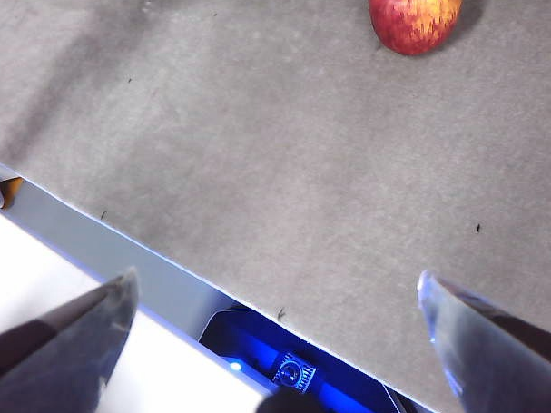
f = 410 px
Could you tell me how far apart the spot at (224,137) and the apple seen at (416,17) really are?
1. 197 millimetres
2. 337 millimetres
1

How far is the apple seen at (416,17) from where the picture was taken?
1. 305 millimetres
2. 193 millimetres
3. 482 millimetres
1

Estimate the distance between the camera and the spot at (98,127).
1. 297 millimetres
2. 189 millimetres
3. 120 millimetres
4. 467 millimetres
4

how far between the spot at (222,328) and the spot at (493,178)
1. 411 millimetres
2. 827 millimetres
2

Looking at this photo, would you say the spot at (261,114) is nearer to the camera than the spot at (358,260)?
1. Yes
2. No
2

